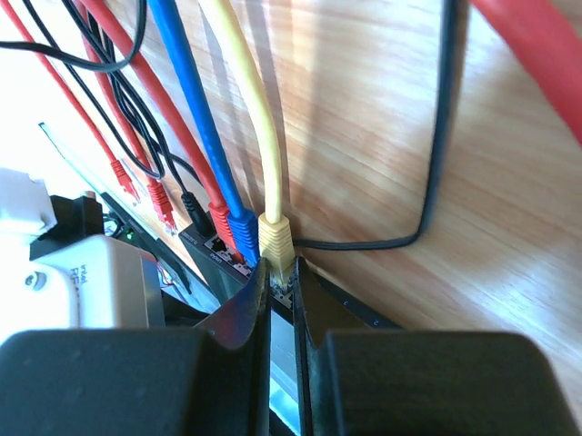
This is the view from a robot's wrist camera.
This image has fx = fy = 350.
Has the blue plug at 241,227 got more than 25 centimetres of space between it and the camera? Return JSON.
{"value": false}
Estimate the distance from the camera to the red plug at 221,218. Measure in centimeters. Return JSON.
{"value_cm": 15.2}
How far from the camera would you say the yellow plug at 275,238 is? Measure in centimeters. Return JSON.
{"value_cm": 12.7}
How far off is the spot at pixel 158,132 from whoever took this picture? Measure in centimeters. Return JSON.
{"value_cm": 17.8}
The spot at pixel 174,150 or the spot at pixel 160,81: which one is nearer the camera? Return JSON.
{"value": "spot at pixel 160,81"}
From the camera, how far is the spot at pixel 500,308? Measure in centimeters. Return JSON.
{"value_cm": 8.7}
